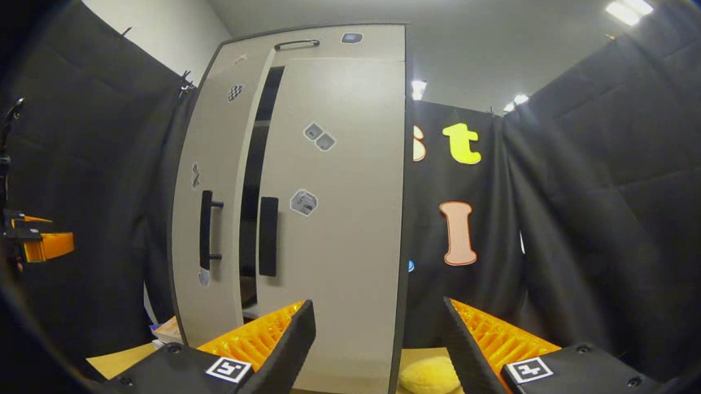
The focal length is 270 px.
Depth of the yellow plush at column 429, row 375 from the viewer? 0.553 meters
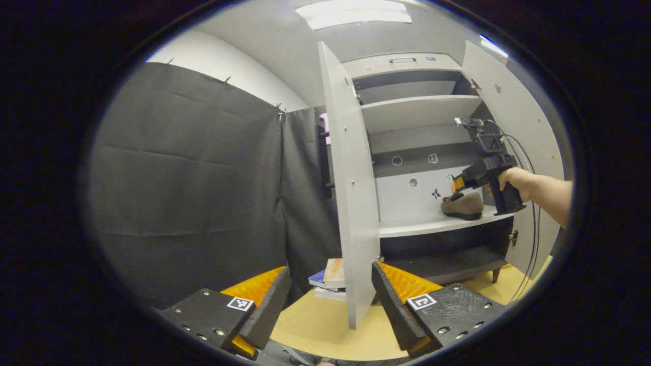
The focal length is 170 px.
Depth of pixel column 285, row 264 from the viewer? 1.015 meters
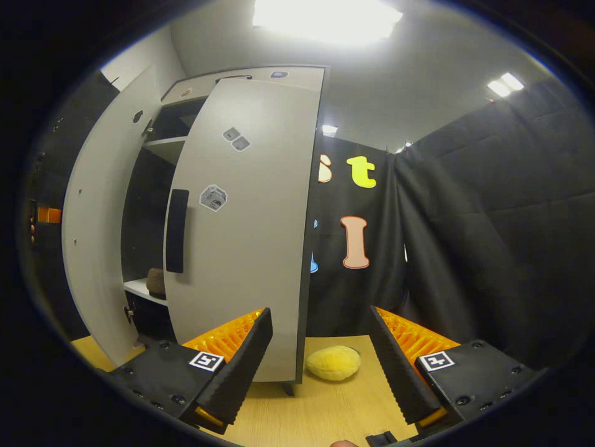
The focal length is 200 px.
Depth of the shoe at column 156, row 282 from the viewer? 0.374 meters
